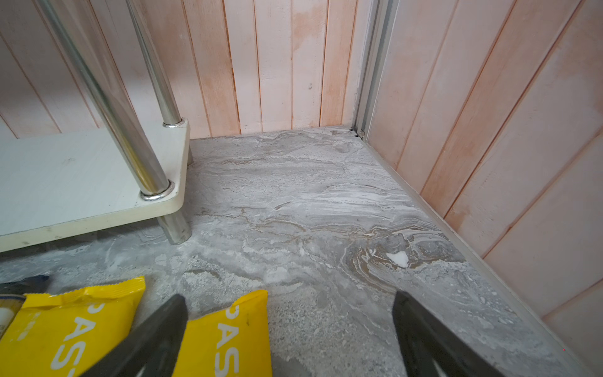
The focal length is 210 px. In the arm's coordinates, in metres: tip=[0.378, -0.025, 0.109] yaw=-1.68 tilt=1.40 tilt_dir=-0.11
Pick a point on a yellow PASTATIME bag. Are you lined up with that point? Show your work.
Yellow PASTATIME bag: at (66, 329)
Going straight down, the gripper lands at: (288, 375)
Offset right in the image ≈ -0.171 m
Offset up in the image ≈ 0.025 m
Image right, in the arm's axes = (cos(yaw), sin(yaw)) = (cos(-1.68), sin(-1.68)) = (-0.109, -0.994)
Image up, in the arm's axes = (-sin(yaw), cos(yaw)) = (0.994, -0.109)
Move = offset right × image right + offset up × image up = -0.171 × (-0.109, -0.994) + 0.025 × (0.994, -0.109) = (0.043, 0.167) m
New position = tip + move = (0.378, -0.025) + (0.043, 0.167) = (0.421, 0.142) m
Distance to move = √(0.043² + 0.167²) = 0.172 m
Lined up (within 0.02 m)? 0.172 ≥ 0.02, so no
